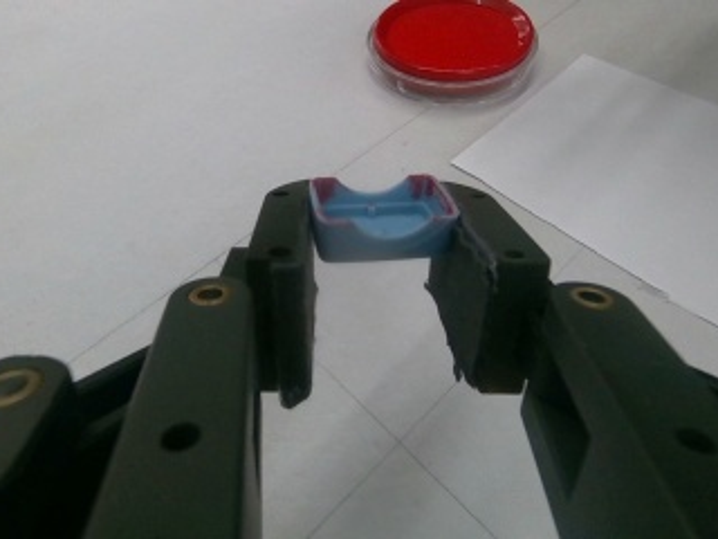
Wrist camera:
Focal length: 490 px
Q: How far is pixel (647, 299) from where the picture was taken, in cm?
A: 16.3cm
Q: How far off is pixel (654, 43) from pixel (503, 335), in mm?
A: 247mm
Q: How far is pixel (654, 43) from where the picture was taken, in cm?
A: 24.6cm
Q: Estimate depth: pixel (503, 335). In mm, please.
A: 71mm
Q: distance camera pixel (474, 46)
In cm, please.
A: 22.9cm
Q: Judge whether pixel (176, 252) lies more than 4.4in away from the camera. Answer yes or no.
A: Yes
